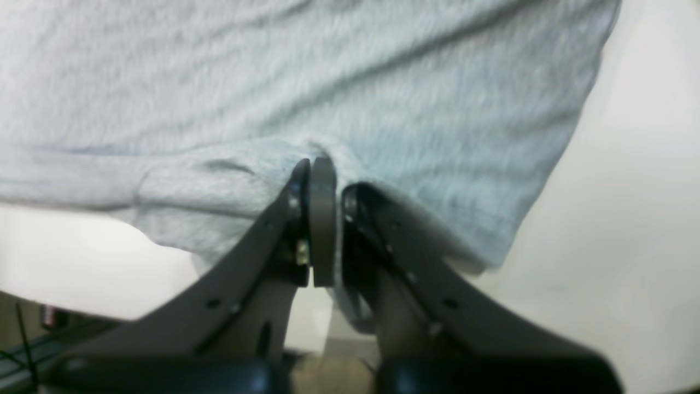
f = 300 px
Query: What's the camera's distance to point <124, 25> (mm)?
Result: 192mm
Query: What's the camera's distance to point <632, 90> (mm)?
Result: 151mm
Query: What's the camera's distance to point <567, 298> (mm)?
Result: 163mm
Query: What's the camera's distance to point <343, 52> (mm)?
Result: 164mm
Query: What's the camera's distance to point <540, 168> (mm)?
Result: 152mm
